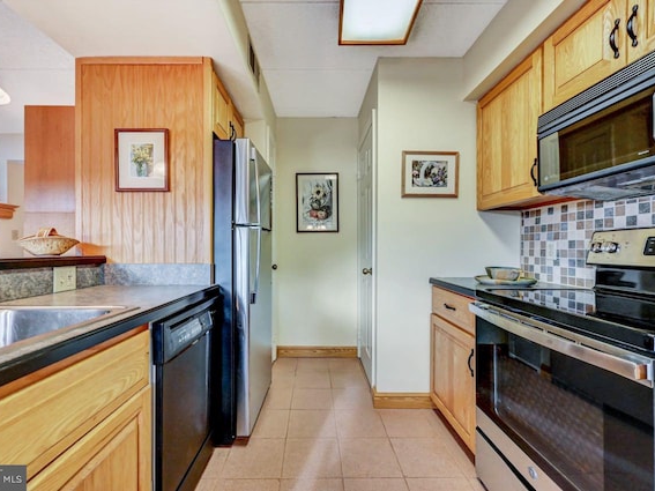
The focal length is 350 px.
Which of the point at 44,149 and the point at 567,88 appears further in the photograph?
the point at 44,149

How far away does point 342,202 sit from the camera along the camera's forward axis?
3.41 m

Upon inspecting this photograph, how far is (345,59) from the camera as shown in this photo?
2412 millimetres

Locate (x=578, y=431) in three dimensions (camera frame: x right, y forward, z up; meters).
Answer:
(0.75, 1.07, -0.56)

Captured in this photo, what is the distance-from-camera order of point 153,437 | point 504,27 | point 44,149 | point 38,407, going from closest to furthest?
point 38,407, point 153,437, point 504,27, point 44,149

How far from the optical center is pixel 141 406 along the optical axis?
1101 millimetres

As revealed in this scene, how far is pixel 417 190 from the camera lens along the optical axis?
2345 mm

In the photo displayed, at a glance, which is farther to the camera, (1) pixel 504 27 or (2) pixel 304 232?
(2) pixel 304 232

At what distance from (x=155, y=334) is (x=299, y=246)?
7.36 ft

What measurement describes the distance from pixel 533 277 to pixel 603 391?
52.9 inches

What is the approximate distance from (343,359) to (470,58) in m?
2.66

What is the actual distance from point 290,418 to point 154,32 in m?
2.29

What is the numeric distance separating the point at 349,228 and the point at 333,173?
556mm

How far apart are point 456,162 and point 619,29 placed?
1.10 meters

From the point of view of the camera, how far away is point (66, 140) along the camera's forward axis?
7.71ft

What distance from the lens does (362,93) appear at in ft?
9.57

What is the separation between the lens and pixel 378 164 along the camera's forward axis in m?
2.36

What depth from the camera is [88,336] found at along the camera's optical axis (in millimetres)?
832

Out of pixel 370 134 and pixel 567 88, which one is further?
pixel 370 134

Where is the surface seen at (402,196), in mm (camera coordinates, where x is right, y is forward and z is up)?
(503, 2352, 328)

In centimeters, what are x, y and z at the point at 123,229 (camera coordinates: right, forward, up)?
(-114, 189, 9)

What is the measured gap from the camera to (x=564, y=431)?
1123 millimetres

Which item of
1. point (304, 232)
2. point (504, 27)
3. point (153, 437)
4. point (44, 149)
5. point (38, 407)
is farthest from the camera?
point (304, 232)
